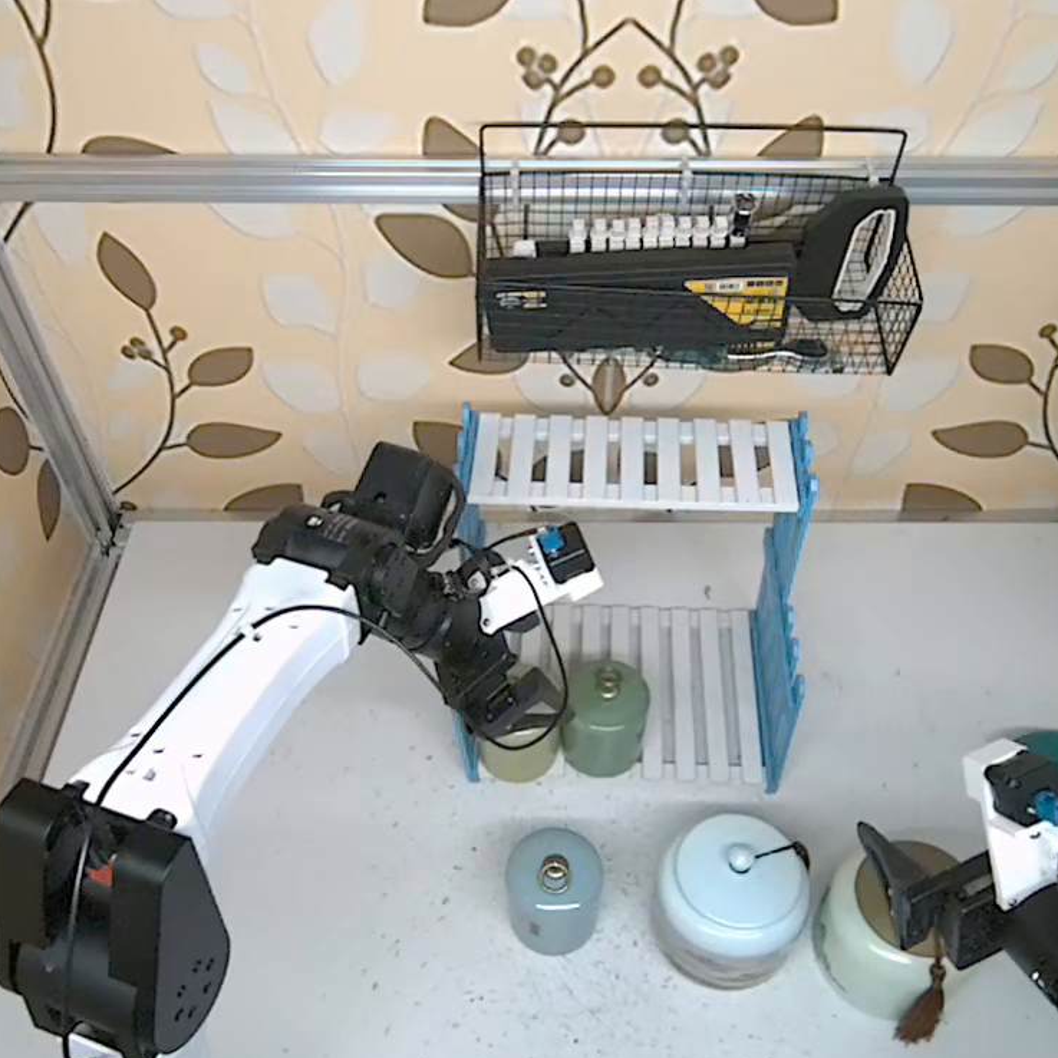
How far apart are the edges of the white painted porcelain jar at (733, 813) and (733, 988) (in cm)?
13.5
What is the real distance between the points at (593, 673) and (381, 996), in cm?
33.0
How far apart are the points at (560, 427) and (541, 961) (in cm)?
45.9
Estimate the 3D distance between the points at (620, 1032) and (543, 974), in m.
0.080
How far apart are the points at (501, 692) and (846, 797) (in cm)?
42.2
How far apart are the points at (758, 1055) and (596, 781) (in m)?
0.276
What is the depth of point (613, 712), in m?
0.939
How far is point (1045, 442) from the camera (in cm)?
118.5
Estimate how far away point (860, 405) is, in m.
1.145
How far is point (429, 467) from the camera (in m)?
0.702
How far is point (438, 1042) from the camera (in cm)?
86.1
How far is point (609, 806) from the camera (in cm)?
99.7
